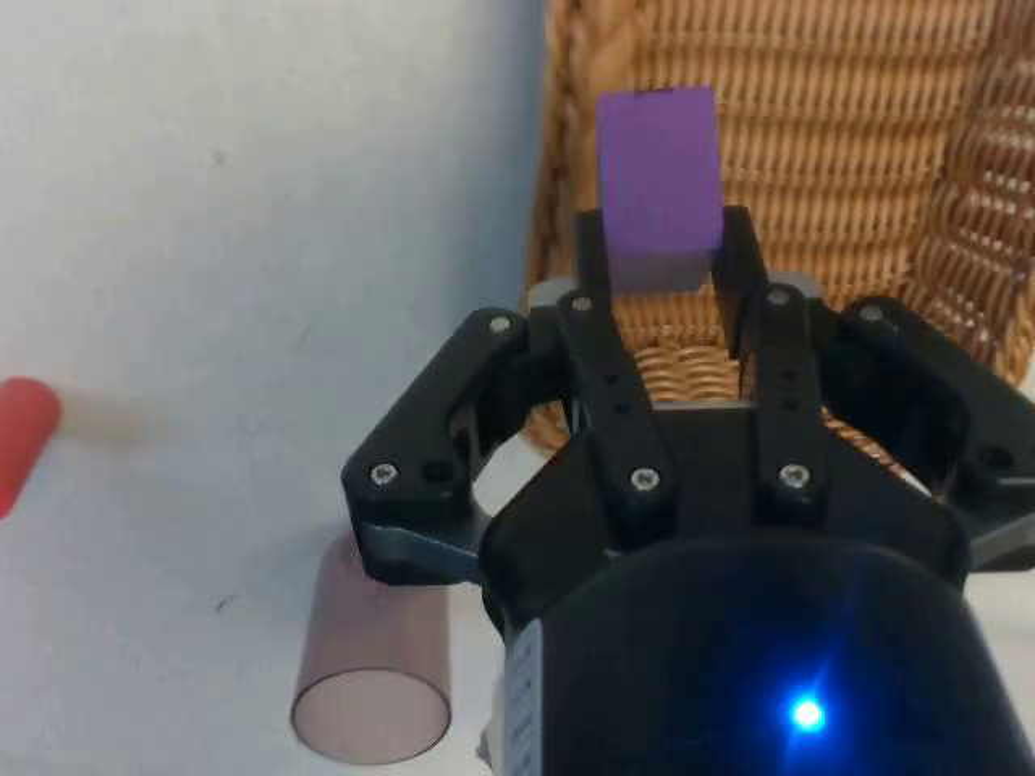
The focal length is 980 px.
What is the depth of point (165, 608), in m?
0.52
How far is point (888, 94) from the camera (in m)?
0.37
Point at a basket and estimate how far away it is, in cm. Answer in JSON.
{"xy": [841, 146], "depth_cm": 37.8}
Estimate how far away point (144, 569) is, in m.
0.50
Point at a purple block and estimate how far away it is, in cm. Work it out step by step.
Location: (659, 180)
Edge pixels: (653, 91), (668, 291)
Span in pixels = √((668 − 653)² + (291 − 91)²) = 201 px
Physical span ≈ 4.4 cm
Distance from the camera = focal length × physical span ÷ span in pixels = 980 × 4.4 ÷ 201 = 21.5 cm
